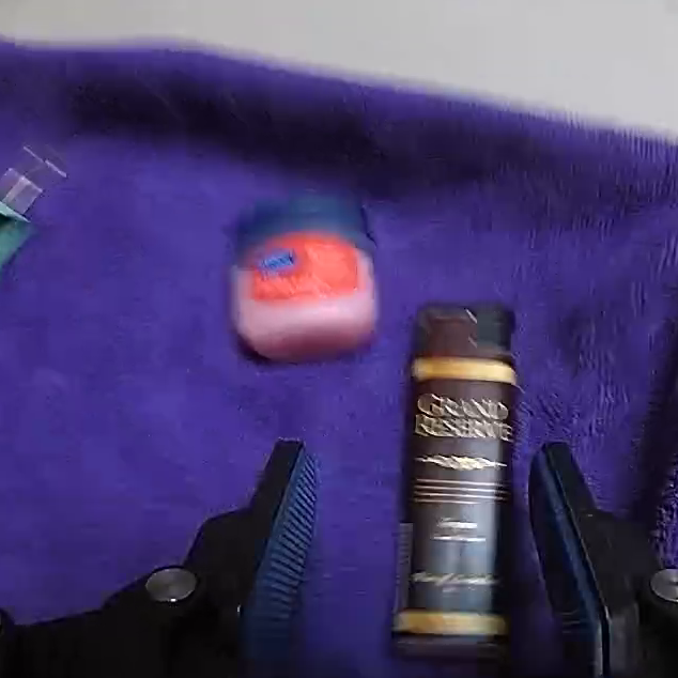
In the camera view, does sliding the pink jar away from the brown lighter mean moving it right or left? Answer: left
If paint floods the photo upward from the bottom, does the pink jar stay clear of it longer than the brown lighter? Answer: yes
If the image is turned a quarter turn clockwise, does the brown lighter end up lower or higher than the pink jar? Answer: lower
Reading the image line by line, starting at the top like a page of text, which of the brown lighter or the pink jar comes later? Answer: the brown lighter
